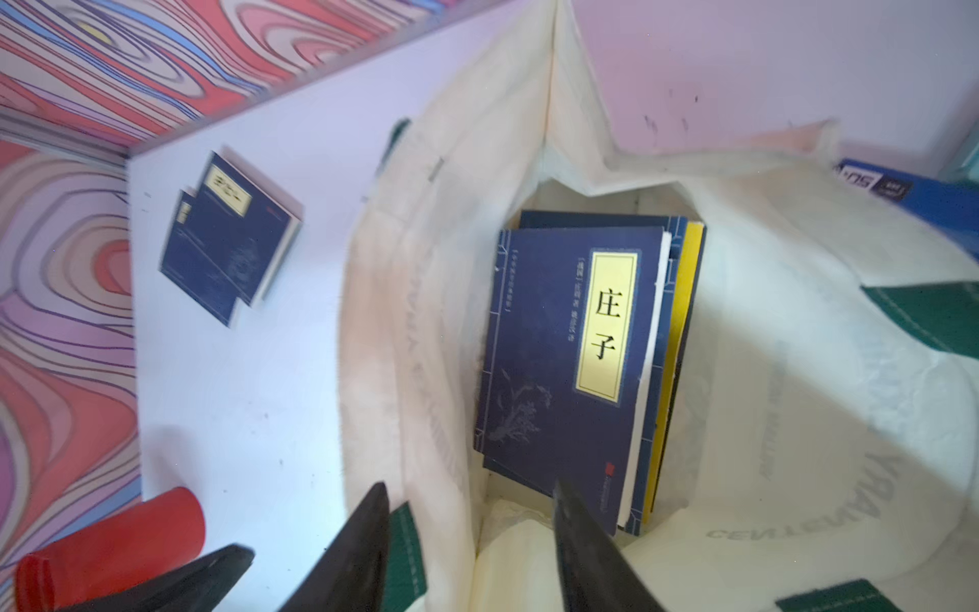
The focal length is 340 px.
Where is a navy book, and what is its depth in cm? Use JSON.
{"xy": [579, 281], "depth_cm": 25.4}
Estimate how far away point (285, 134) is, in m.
0.461
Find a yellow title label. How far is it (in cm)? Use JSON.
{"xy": [613, 264], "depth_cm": 24.0}
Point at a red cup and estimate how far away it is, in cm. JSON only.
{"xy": [137, 544], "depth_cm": 44.7}
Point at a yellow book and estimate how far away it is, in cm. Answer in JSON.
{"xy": [688, 269], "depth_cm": 23.3}
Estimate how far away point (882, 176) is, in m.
0.222
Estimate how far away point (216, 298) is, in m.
0.494
